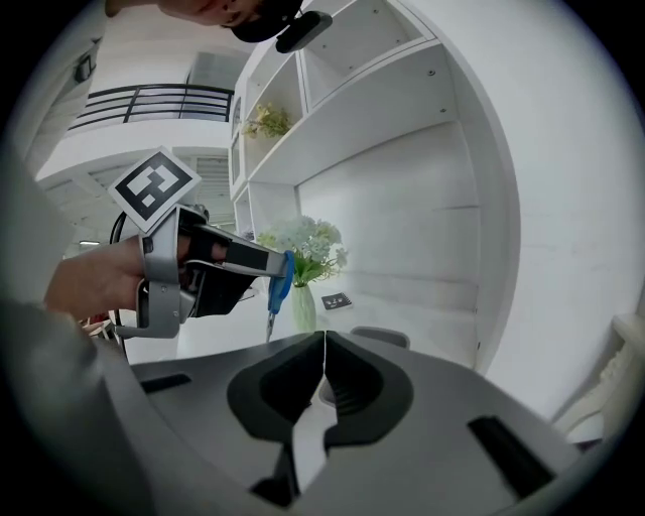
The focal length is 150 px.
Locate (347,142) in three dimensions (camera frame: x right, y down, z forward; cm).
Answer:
(6.5, -34.3, 38.8)

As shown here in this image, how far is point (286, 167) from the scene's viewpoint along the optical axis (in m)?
0.509

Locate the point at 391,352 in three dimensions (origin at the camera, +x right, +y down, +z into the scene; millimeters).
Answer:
(37, 53, 74)

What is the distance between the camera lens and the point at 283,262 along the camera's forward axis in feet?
0.540

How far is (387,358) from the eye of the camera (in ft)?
0.223

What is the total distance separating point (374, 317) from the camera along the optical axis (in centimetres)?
37.5

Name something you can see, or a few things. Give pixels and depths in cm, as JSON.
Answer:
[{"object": "small card", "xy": [337, 300], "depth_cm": 48.3}, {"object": "scissors", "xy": [277, 286], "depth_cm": 16.4}]

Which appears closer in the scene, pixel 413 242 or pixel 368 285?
pixel 413 242

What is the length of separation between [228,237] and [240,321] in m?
0.454

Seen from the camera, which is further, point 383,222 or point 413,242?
point 383,222

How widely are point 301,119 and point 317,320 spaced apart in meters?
0.511

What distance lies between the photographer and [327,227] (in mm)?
278

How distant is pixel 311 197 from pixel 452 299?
0.654m

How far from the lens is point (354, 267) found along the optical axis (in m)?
0.568

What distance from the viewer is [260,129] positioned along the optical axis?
17.93 inches

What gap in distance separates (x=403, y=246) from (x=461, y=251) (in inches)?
6.28

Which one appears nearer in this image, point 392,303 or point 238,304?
point 392,303

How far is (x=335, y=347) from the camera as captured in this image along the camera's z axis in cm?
8.9
